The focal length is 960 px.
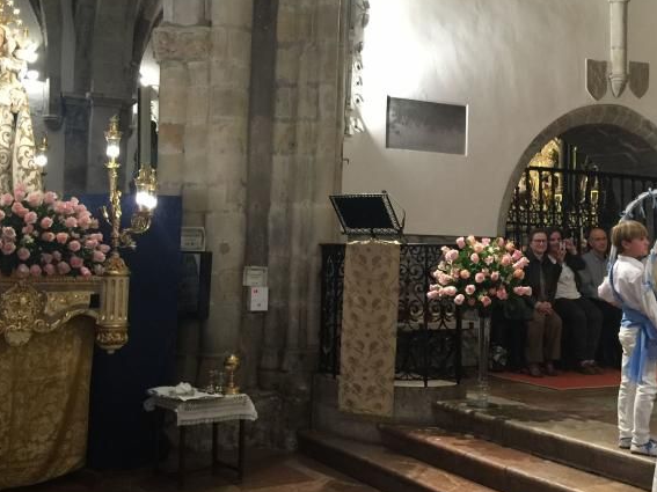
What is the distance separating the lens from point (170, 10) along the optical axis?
345 inches

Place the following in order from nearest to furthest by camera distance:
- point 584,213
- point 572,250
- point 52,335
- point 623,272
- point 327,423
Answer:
point 623,272
point 52,335
point 327,423
point 572,250
point 584,213

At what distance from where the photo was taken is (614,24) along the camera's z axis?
1118 centimetres

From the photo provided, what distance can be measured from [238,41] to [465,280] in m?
3.00

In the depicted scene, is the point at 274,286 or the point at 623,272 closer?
the point at 623,272

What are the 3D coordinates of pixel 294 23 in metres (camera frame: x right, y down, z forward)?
(-0.30, -2.01, 8.64)

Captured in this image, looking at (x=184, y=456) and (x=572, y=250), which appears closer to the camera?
(x=184, y=456)

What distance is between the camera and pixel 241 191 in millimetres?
8523

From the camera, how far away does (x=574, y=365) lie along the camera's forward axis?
9624 millimetres

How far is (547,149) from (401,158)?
179 inches

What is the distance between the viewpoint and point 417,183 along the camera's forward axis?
984 centimetres

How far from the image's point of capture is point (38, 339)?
6.70 metres

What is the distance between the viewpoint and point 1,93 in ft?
24.0

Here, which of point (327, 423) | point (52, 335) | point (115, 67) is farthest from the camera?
point (115, 67)

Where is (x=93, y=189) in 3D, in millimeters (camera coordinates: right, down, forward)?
(-3381, -829, 14177)

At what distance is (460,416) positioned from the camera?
7404 millimetres

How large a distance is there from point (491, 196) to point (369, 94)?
1.92 metres

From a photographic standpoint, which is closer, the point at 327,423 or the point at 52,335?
the point at 52,335

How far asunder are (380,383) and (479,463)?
1.41 meters

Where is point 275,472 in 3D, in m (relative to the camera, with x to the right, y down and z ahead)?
(-0.40, 1.72, 7.49)

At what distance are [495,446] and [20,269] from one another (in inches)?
135

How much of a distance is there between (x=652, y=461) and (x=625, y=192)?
741 cm

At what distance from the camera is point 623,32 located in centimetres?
1119
